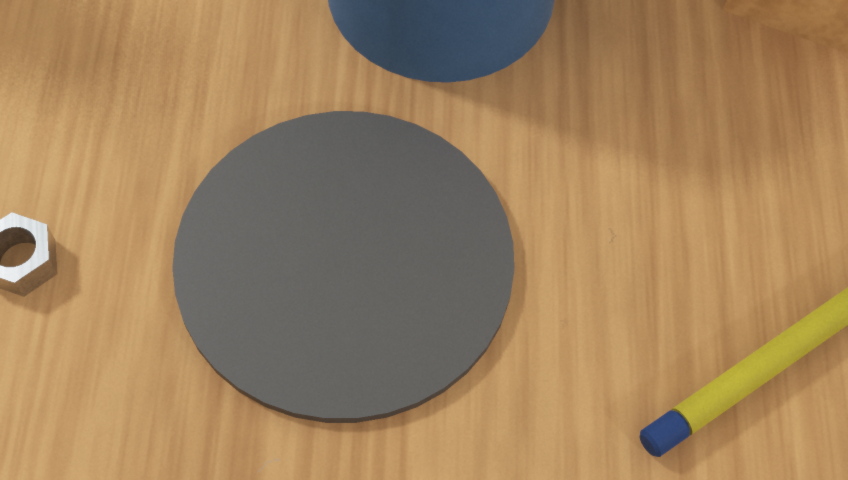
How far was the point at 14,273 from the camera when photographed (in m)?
0.334

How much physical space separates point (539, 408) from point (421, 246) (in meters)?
0.058

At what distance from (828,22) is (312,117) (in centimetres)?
16.5

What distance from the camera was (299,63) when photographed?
1.248 ft

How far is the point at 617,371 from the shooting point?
337 millimetres

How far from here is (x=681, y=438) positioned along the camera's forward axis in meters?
0.322

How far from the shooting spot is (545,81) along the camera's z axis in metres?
0.380

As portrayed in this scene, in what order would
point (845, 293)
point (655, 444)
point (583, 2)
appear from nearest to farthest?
point (655, 444)
point (845, 293)
point (583, 2)

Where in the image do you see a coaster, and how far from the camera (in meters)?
(343, 266), 0.345 meters

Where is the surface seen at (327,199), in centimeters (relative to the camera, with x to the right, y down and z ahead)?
(-2.8, -1.2, 35.4)

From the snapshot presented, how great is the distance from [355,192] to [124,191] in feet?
0.226

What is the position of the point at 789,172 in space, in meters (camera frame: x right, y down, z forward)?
(0.112, -0.021, 0.367)

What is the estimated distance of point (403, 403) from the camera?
327 mm

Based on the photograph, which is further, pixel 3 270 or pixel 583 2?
pixel 583 2

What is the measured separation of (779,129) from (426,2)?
119 millimetres

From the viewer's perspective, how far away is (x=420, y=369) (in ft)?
1.086

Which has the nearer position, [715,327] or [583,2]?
[715,327]

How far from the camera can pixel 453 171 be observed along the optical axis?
36.0 centimetres
